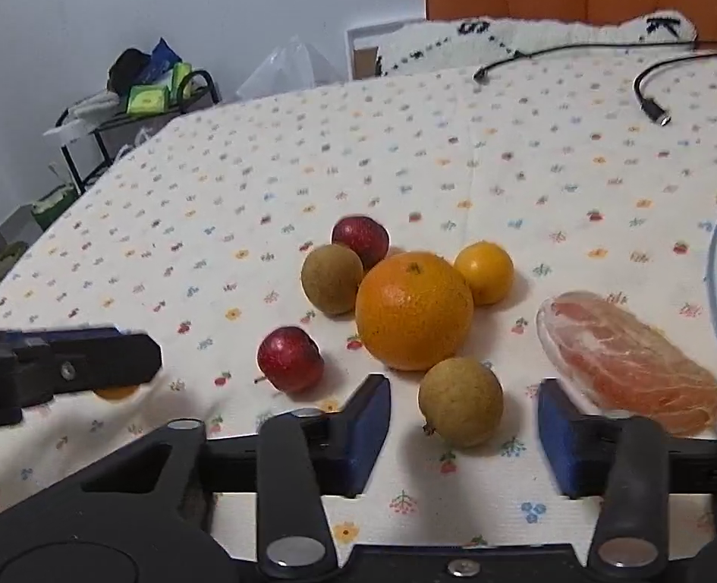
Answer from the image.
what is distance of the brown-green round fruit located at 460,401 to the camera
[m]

0.161 metres

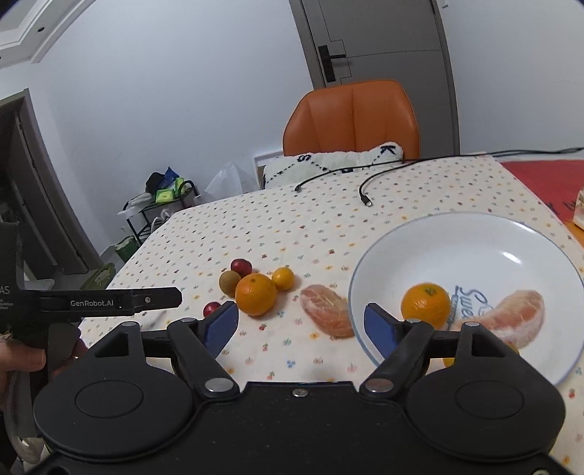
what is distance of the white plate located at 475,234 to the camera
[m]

0.237 metres

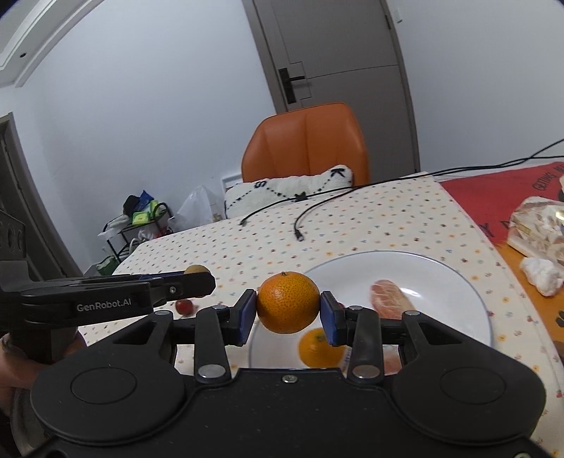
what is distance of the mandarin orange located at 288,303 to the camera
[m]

0.123 metres

